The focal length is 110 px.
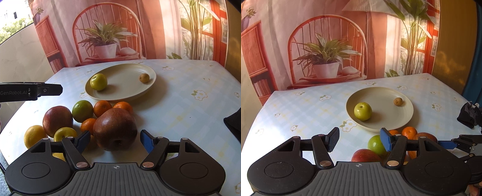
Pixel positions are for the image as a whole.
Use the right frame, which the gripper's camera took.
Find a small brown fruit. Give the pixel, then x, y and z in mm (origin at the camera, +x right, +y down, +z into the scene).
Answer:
[398, 101], at (112, 10, 338)

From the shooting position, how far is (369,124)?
0.289m

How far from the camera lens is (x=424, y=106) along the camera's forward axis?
0.350m

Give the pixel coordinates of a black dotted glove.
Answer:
(470,115)

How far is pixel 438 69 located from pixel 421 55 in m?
0.191

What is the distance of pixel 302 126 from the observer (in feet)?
0.940

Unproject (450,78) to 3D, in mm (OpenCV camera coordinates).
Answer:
(650, -148, 642)

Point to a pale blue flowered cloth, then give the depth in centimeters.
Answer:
[307, 109], 34.9 centimeters

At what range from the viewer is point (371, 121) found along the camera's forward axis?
299 millimetres

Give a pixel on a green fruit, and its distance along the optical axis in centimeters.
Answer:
(375,144), 20.1 centimeters

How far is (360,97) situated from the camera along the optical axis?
14.82 inches

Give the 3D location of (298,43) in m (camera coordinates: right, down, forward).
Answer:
(-0.301, -0.267, 0.448)

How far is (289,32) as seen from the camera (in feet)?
1.316

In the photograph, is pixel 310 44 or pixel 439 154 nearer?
pixel 439 154

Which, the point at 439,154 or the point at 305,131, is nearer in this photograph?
the point at 439,154

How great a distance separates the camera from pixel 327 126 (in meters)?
0.293

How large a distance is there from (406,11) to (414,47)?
0.741ft

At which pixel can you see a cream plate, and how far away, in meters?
(384, 109), 0.338 meters

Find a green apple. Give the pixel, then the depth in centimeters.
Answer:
[363,111], 28.1 centimeters

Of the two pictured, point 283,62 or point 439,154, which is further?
point 283,62

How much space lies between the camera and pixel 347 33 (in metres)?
0.481

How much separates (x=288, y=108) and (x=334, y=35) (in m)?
0.376

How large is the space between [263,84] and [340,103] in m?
0.538
